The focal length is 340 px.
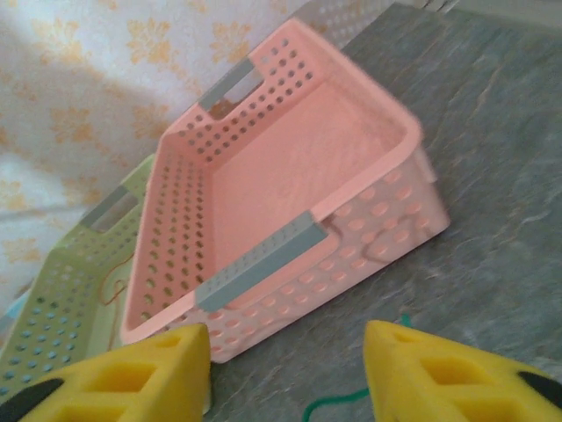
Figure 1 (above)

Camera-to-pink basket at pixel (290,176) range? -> 13.4 inches
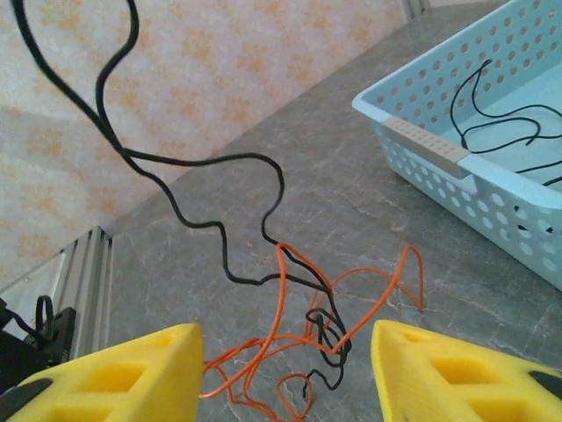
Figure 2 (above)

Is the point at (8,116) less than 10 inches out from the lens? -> No
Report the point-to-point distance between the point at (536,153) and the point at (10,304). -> 28.0 inches
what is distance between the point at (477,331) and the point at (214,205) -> 13.6 inches
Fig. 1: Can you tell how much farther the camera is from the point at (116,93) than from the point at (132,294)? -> 7.2 inches
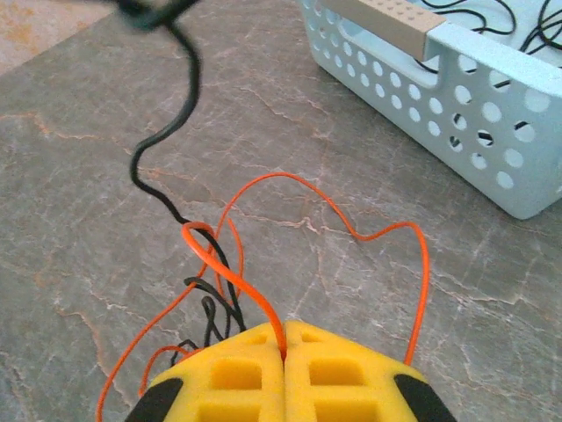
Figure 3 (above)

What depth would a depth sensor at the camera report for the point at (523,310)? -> 5.6 inches
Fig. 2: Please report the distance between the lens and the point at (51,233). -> 23.2 inches
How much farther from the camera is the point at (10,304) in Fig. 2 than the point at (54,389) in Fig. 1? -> 18.7 inches
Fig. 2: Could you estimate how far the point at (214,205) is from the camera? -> 18.2 inches
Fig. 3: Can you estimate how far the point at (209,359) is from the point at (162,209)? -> 6.8 inches
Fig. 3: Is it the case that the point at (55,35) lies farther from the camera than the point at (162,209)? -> Yes
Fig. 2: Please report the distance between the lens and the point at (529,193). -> 5.9 inches
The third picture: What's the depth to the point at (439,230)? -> 6.7 inches
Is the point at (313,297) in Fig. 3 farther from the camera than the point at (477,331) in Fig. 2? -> No
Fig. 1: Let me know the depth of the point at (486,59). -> 10.7 inches
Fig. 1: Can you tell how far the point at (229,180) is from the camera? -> 16.3 inches
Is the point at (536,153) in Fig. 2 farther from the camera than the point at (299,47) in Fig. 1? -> No
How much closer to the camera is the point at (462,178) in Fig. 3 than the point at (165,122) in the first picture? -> 10.3 inches
